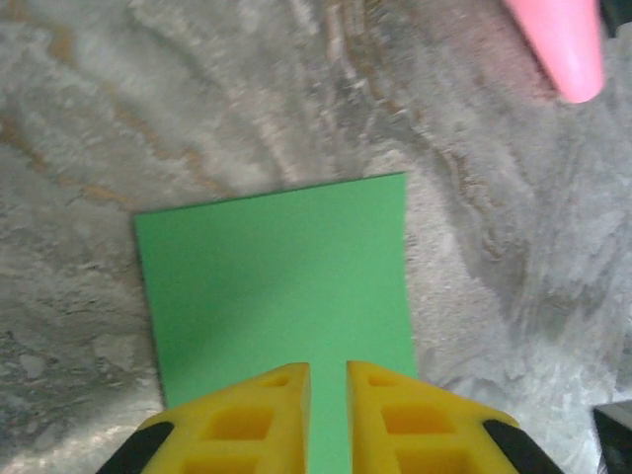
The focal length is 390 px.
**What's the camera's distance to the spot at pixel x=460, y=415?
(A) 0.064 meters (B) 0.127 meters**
(A)

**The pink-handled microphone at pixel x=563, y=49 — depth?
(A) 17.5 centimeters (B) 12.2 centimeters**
(A)

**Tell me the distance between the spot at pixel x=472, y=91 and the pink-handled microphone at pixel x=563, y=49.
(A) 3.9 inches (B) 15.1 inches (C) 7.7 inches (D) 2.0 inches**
(D)

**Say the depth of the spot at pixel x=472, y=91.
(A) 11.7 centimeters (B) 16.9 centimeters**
(B)

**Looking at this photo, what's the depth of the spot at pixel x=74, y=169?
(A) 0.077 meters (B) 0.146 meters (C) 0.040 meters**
(A)

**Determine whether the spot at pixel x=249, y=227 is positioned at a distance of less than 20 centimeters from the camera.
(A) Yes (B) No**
(A)

